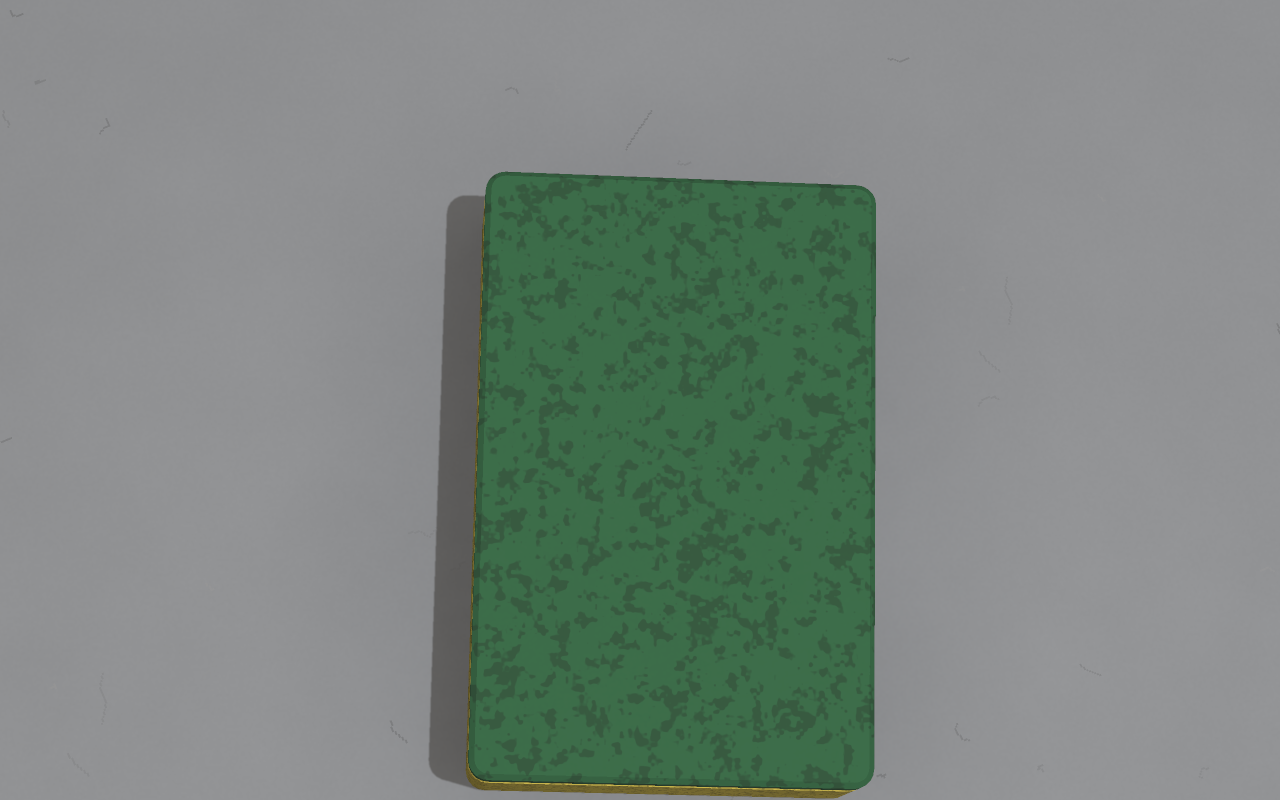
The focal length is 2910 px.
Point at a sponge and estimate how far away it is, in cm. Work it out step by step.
Pixel: (674, 488)
Opposite edges: (475, 480), (874, 490)
Span in pixels = sqrt((874 - 475)^2 + (490 - 480)^2) = 399 px
True span: about 7.0 cm
Distance from the camera = focal length * true span / span in pixels = 2910 * 7.0 / 399 = 51.1 cm
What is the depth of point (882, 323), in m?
0.548
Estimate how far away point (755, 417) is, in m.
0.511
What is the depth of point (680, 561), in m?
0.505
